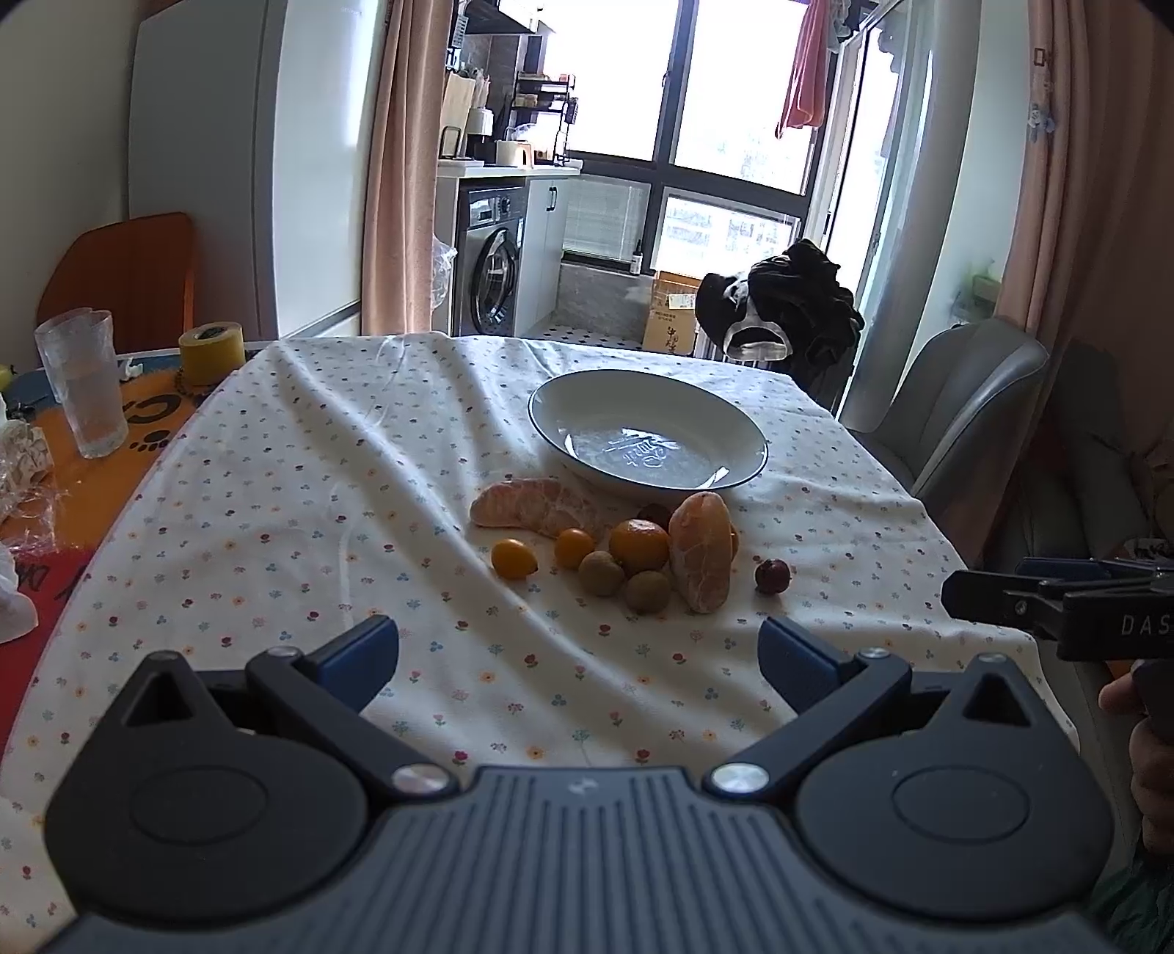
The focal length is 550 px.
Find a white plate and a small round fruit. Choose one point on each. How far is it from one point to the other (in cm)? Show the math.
White plate: pixel (642, 435), depth ≈ 50.3 cm
Small round fruit: pixel (511, 558), depth ≈ 33.1 cm
Difference in the image plane ≈ 13.5 cm
Depth difference = 50.3 - 33.1 = 17.2 cm
Total distance = √(difference in the image plane² + depth difference²) = √(13.5² + 17.2²) = 21.9 cm
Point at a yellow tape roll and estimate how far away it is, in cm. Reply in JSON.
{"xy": [210, 349], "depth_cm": 48.3}
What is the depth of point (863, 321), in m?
1.319
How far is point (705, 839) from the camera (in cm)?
4.9
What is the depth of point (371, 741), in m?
0.066
